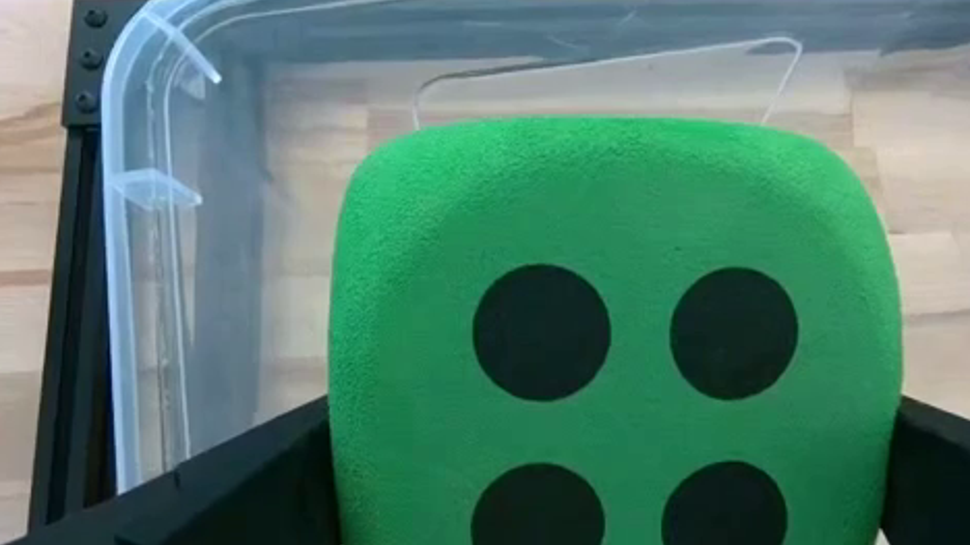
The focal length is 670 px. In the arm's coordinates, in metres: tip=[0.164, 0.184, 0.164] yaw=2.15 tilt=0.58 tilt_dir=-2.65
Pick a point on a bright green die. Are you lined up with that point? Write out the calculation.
Bright green die: pixel (620, 390)
Where the gripper would land: (613, 410)
Error right in the picture ≈ -0.002 m
Error up in the picture ≈ 0.001 m
Picture right, in the arm's axes = (cos(yaw), sin(yaw)) = (cos(2.15), sin(2.15)) = (-0.547, 0.837)
Picture up, in the arm's axes = (-sin(yaw), cos(yaw)) = (-0.837, -0.547)
Move = error right * picture right + error up * picture up = -0.002 * (-0.547, 0.837) + 0.001 * (-0.837, -0.547) = (0.000, -0.002) m
Target = tip + move = (0.164, 0.184) + (0.000, -0.002) = (0.164, 0.182) m
Distance to move = sqrt(0.000^2 + (-0.002)^2) = 0.002 m
Lined up (within 0.02 m)? 0.002 < 0.02, so yes
